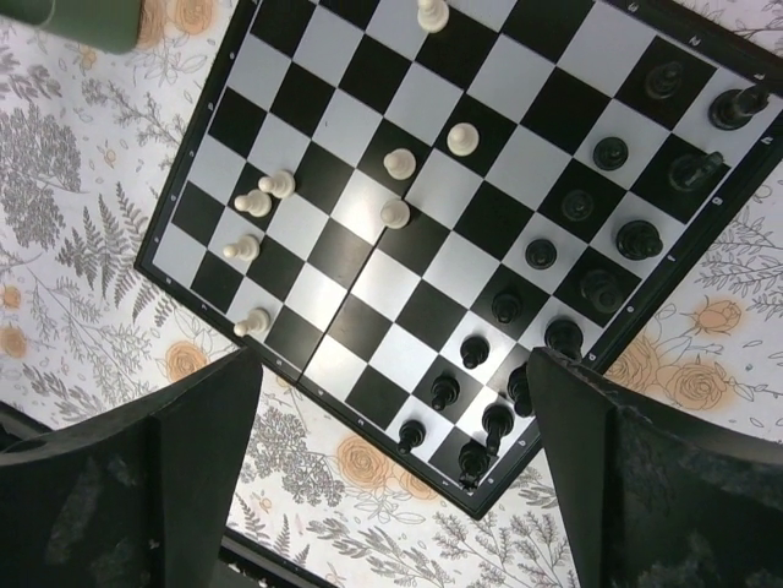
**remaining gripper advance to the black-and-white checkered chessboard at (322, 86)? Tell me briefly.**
Close to 7.1 in.

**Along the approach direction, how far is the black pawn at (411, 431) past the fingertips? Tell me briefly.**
The black pawn at (411, 431): 1.7 in.

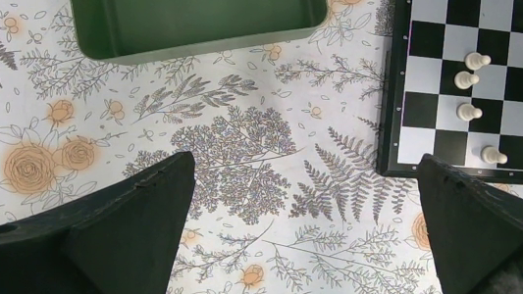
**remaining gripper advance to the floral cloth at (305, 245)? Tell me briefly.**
Close to 2.1 in.

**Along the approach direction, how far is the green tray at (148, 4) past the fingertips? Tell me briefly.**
The green tray: 7.9 in.

